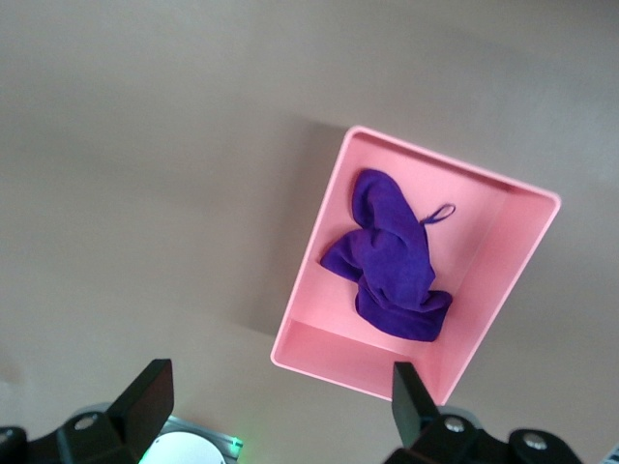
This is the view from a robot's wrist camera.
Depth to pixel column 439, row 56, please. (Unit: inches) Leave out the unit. 17.5
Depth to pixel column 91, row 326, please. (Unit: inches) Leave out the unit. 24.5
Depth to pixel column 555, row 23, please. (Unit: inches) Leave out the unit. 16.7
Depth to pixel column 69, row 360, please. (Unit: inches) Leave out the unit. 25.6
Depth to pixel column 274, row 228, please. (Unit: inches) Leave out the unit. 21.2
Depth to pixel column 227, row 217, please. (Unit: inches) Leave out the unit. 21.1
